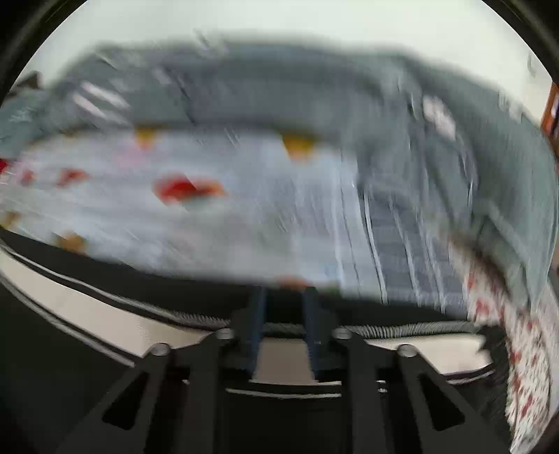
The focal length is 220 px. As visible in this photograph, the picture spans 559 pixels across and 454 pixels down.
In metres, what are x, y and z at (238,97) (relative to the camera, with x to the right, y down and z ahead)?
(-0.056, -0.174, 0.224)

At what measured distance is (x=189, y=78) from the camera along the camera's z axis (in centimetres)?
20.9

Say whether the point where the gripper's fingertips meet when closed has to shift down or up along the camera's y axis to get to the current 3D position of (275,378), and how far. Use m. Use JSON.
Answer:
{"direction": "down", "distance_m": 0.046}

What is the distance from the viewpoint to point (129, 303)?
0.400 feet

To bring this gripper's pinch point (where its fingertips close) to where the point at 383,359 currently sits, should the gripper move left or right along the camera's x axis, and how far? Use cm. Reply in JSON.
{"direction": "right", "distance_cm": 3.6}

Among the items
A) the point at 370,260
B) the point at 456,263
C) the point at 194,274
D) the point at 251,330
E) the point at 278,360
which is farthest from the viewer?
the point at 456,263

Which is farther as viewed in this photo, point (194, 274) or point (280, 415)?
point (194, 274)

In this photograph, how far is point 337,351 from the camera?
73 mm

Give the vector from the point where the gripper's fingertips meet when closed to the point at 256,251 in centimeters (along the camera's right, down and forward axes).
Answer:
(-2.3, -2.5, 4.9)

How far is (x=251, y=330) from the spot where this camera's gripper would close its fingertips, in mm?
49

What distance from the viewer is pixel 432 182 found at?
23.6 cm

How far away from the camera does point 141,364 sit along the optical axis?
0.182ft

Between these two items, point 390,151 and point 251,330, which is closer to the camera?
point 251,330

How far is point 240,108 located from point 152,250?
0.651ft

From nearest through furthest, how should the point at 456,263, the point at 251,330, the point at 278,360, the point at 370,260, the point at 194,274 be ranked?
the point at 251,330 → the point at 278,360 → the point at 194,274 → the point at 370,260 → the point at 456,263

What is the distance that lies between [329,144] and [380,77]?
0.12 meters

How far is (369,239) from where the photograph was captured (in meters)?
0.21

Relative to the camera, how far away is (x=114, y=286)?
0.13 meters

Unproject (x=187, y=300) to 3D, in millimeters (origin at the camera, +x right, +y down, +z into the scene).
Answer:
(-62, 40, 126)

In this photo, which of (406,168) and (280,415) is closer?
(280,415)

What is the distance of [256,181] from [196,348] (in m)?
0.21

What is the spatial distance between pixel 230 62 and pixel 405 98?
0.819 ft

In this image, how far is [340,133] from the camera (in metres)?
0.25

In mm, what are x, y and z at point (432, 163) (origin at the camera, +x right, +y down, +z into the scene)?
(200, -99, 229)

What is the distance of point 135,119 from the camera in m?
0.23

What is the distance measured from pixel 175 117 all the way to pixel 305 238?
0.798 ft

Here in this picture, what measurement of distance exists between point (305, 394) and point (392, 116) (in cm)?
31.2
